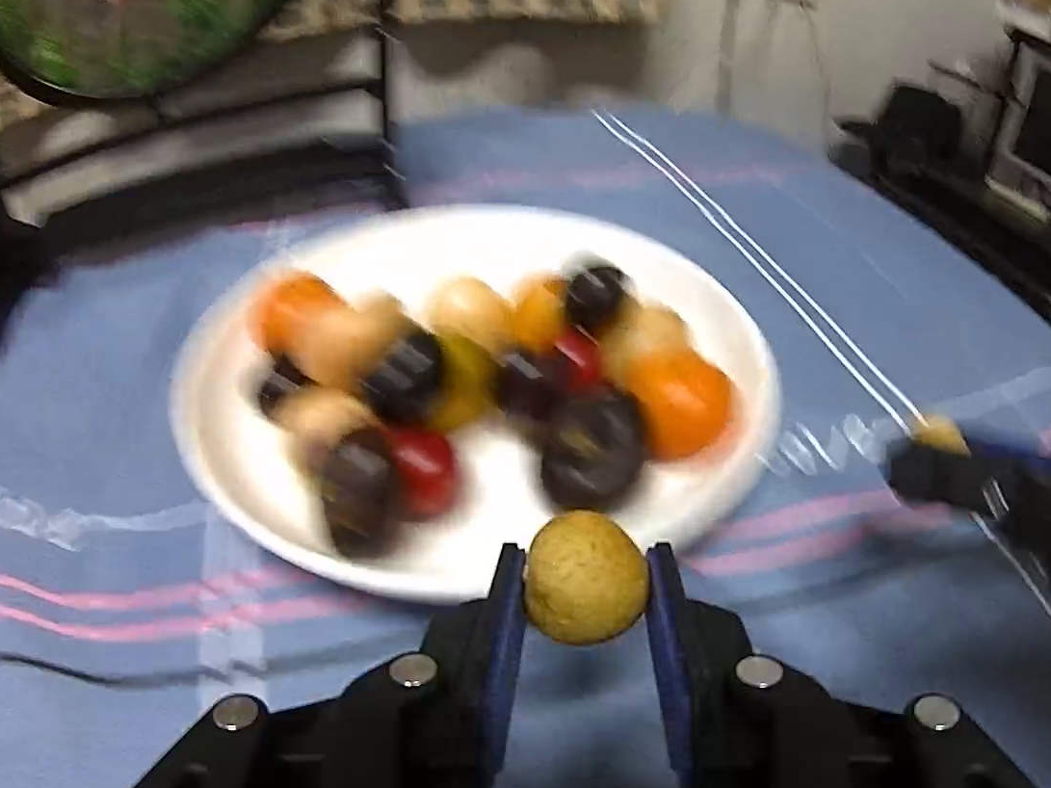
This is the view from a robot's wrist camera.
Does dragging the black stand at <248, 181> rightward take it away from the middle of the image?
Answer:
no
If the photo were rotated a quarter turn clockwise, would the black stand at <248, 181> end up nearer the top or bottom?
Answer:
top
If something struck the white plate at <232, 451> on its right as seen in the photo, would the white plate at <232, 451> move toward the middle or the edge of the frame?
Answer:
the edge
